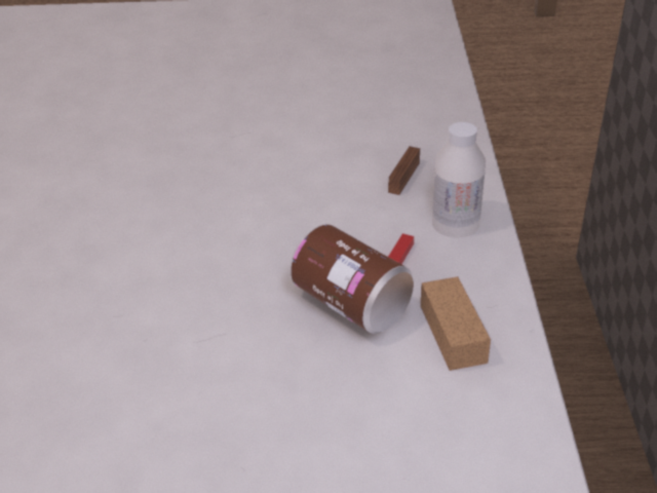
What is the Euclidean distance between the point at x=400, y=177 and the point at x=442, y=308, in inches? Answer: 9.7
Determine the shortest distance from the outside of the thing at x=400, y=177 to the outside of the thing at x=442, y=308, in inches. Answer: 7.7
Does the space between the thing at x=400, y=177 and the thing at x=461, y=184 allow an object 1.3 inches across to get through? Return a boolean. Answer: true
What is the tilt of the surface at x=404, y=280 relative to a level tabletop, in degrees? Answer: 90
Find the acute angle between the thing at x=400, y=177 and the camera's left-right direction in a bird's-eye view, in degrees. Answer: 66
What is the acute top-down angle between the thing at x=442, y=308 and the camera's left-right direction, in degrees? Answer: 78
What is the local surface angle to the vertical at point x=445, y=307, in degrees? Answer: 90
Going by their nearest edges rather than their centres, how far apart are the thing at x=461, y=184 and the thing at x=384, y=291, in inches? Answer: 4.6
